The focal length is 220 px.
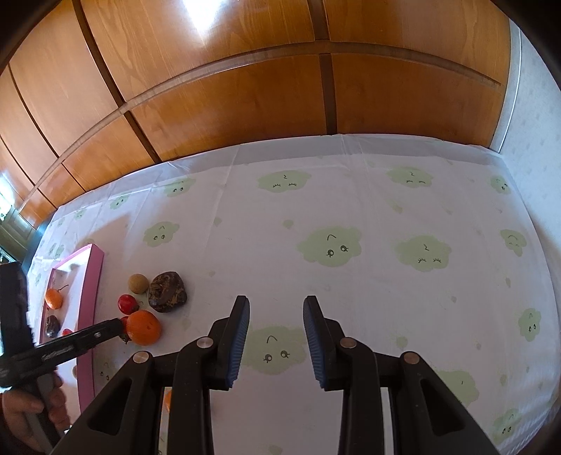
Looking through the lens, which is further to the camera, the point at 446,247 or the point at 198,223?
the point at 198,223

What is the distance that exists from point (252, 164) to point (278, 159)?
1.61 inches

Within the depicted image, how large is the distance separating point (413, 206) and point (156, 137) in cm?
47.9

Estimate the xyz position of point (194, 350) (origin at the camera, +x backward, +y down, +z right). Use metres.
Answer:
(-0.071, 0.040, -0.031)

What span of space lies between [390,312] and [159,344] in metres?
0.241

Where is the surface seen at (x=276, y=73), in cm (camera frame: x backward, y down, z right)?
(-25.8, -26.7, 0.0)

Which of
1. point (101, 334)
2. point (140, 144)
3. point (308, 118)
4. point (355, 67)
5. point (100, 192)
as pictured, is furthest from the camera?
point (100, 192)

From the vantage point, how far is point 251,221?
0.849ft

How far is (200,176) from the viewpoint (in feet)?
1.088

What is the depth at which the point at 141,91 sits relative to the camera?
266mm

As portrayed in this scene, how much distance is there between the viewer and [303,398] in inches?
5.80

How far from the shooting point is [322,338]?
0.082 meters

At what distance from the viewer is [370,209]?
235 millimetres

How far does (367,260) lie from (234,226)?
158 mm

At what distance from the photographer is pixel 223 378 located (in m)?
0.062

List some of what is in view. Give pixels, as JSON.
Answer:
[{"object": "tray", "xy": [91, 280]}, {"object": "dark fruit", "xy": [53, 325]}]

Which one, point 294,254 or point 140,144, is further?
point 140,144

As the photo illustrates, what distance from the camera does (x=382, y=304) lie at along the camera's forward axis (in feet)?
0.584
